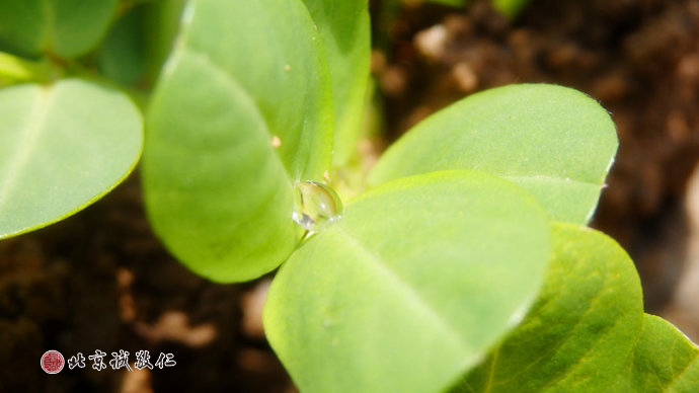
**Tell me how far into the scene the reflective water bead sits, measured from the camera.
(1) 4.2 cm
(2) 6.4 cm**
2

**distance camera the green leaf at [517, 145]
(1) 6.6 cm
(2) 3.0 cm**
1

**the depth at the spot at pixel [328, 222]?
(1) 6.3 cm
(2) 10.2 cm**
1

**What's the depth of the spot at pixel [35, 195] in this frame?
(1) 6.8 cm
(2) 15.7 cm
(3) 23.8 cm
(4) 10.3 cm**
1

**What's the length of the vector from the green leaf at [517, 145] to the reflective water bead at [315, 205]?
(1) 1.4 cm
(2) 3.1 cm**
1

